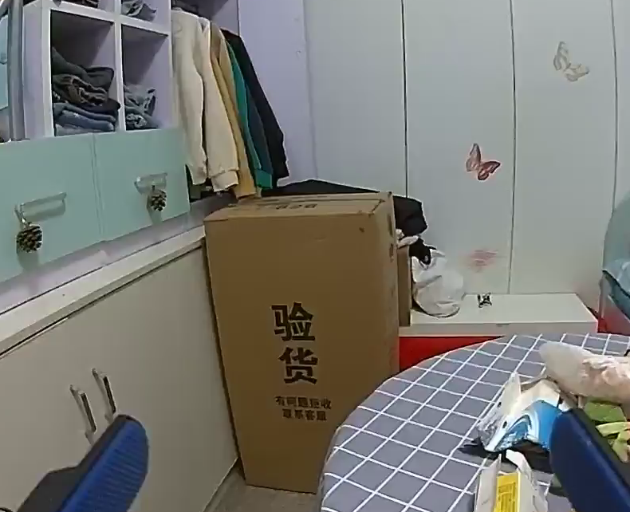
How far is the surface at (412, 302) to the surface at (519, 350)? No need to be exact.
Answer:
105 centimetres
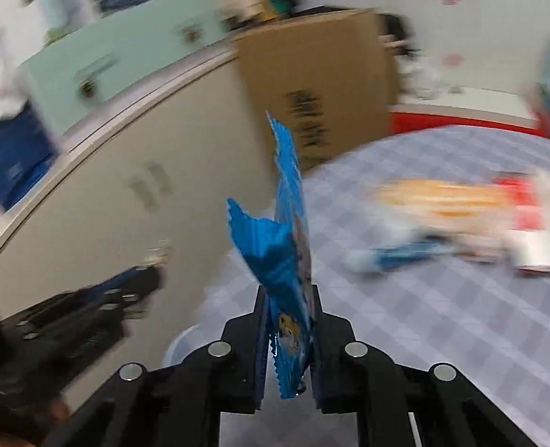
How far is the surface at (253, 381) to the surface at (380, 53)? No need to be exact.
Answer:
106 centimetres
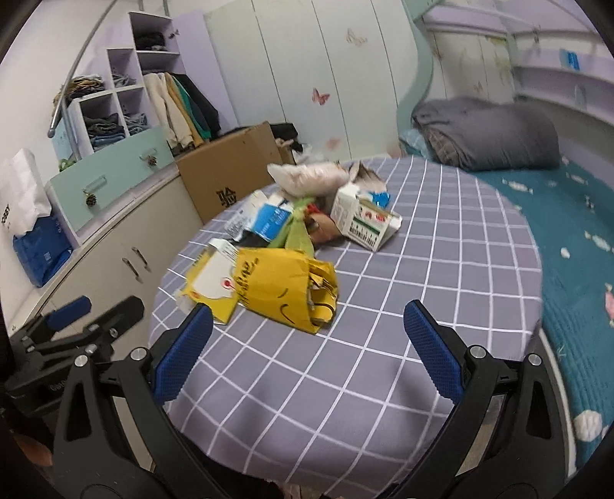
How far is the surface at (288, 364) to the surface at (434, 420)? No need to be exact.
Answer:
12 centimetres
